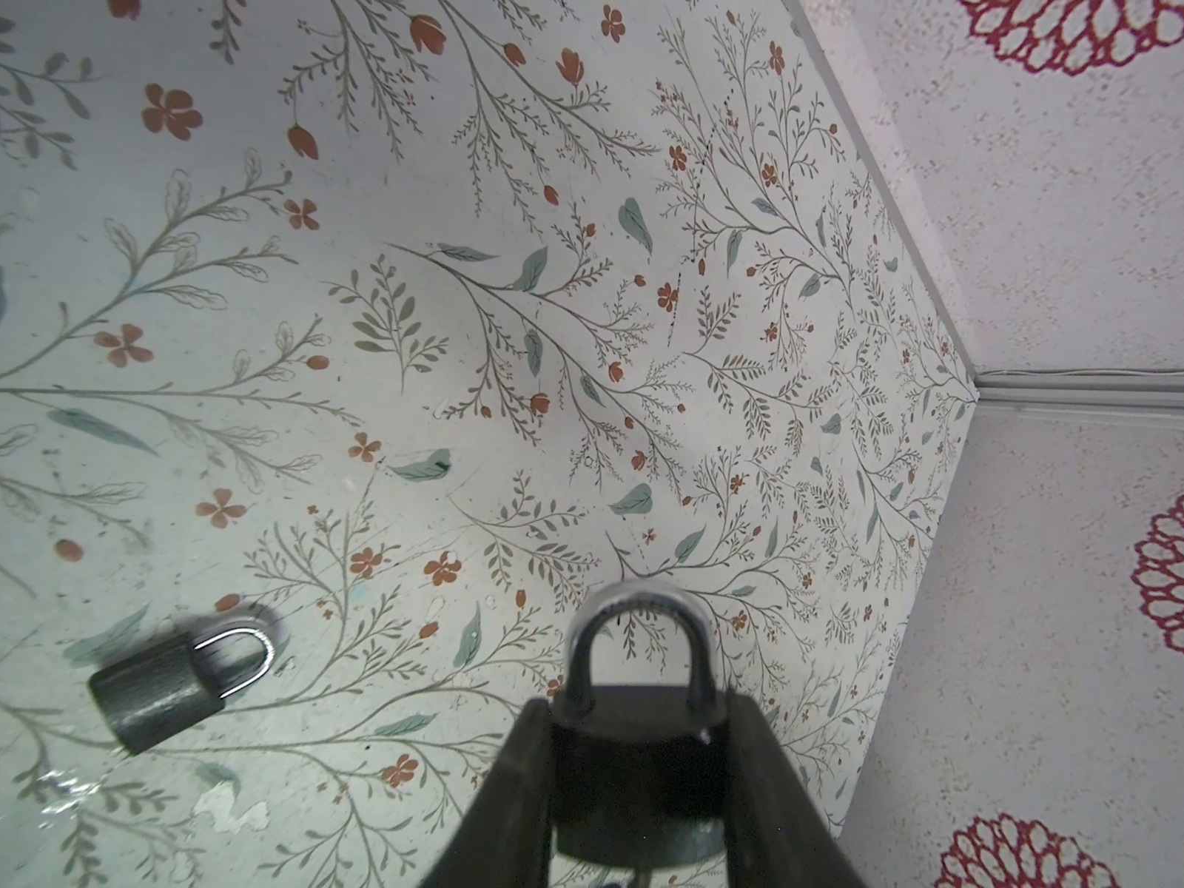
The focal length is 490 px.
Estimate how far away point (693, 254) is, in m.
0.332
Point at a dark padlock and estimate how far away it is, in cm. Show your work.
Position in the image: (155, 692)
Opposite edges: (167, 639), (206, 717)
Apparent size = sqrt((206 - 167)**2 + (717 - 639)**2) = 87 px
Real size ~ 3.3 cm
Distance = focal length * real size / apparent size = 490 * 3.3 / 87 = 18.6 cm
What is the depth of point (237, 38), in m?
0.187
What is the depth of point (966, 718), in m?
0.561
